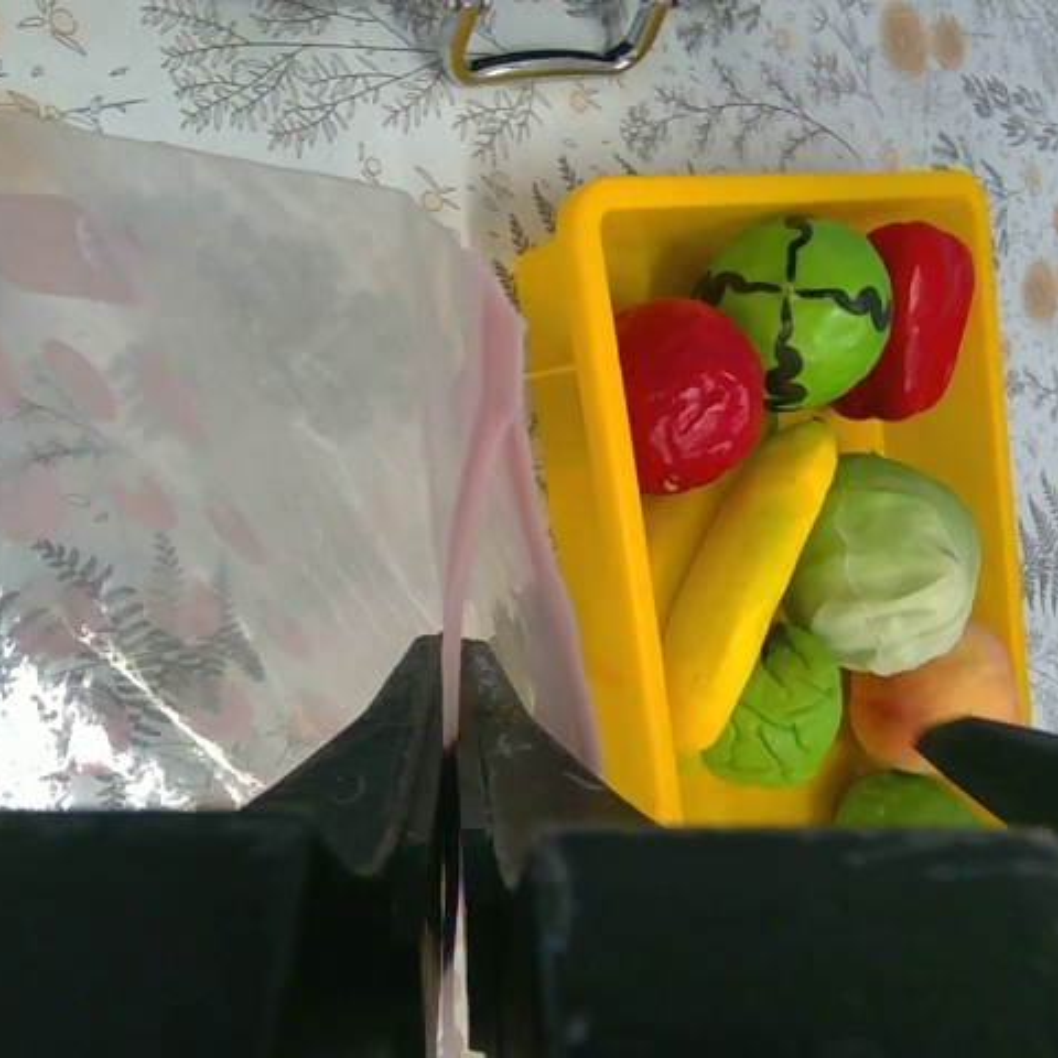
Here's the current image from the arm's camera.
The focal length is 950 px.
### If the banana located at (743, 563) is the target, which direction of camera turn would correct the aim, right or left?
right

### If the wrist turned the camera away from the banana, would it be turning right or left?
left

